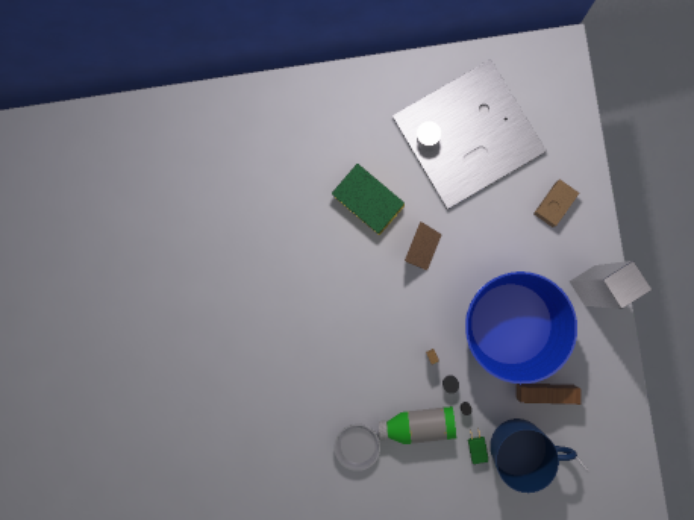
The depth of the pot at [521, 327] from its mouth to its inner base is 9.9 cm.
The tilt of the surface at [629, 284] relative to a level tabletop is 0°.
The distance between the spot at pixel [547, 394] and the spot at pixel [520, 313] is 13.9 cm.
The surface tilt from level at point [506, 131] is 0°.
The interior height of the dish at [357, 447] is 1.4 cm.
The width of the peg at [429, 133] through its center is 3.8 cm.
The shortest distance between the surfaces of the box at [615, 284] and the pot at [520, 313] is 3.6 cm.
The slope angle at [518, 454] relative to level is 0°.
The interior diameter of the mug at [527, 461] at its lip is 9.3 cm.
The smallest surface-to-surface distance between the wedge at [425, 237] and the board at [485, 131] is 4.2 cm.
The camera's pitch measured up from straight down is 6°.
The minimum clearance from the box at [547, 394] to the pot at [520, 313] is 1.9 cm.
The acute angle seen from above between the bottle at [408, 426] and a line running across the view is 6°.
